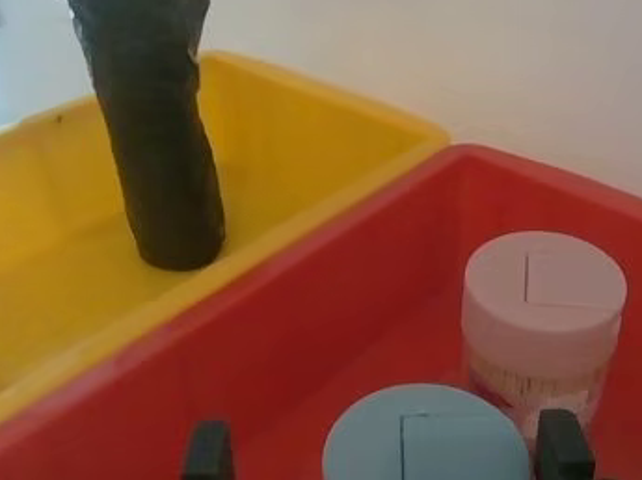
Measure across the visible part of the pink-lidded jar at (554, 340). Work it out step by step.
Physical span ≈ 4.7 cm
Endpoints: (460, 323), (614, 352)
Span in pixels = sqrt((614 - 460)^2 + (352 - 323)^2) = 157 px
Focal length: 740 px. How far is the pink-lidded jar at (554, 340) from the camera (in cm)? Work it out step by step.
Depth = focal length * physical span / span in pixels = 740 * 4.7 / 157 = 22.2 cm
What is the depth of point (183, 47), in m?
0.307
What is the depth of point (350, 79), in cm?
46.8
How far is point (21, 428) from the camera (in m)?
0.205
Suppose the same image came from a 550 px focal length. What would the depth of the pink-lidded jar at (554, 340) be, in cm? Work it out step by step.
Depth = focal length * physical span / span in pixels = 550 * 4.7 / 157 = 16.5 cm
